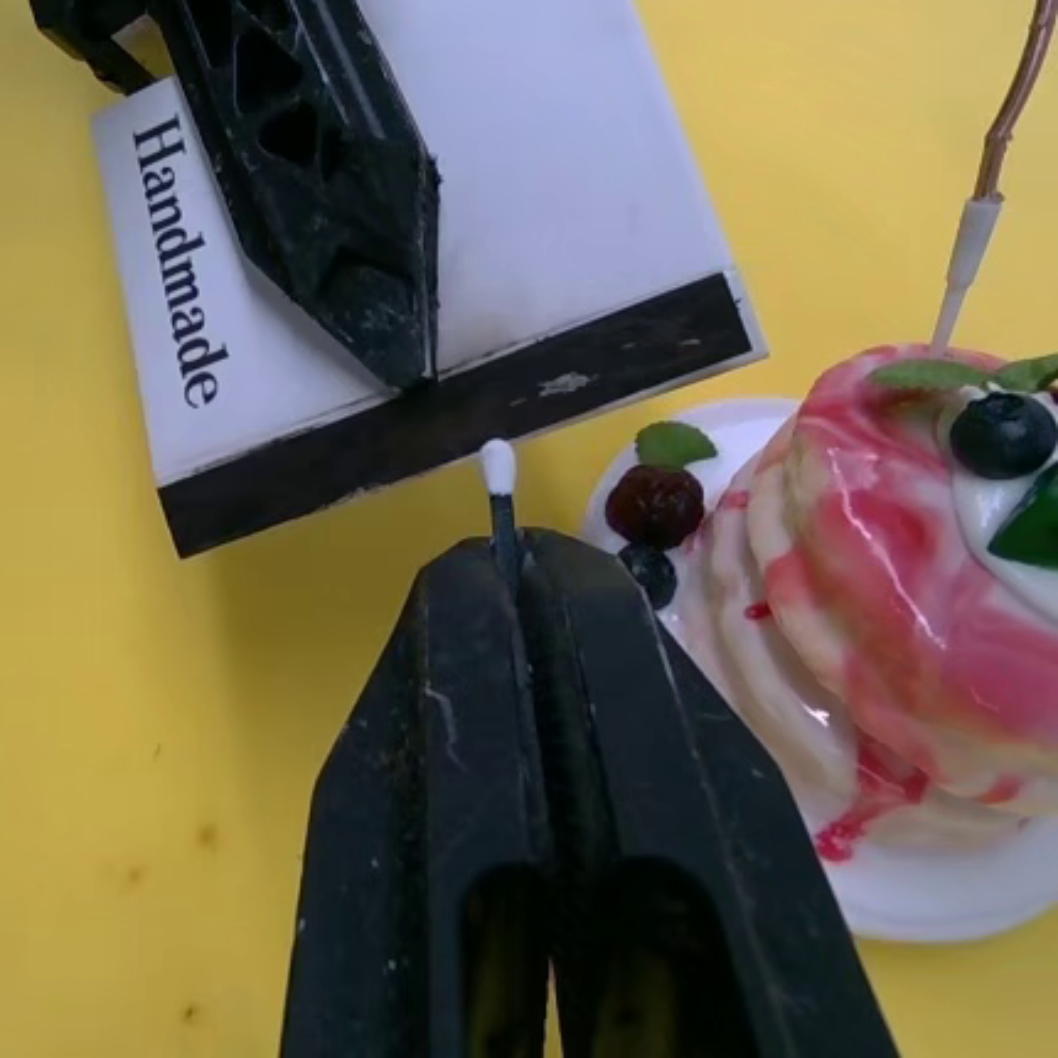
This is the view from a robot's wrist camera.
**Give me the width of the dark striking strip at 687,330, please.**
10 mm

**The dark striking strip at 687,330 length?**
79 mm

